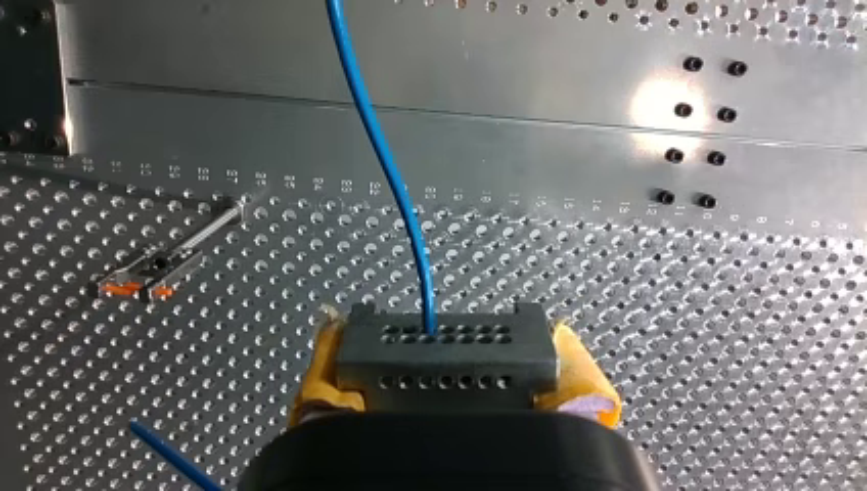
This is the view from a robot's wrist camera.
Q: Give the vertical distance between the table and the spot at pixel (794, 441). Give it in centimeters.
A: 0.0
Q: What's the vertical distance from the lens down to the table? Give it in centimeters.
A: 43.2
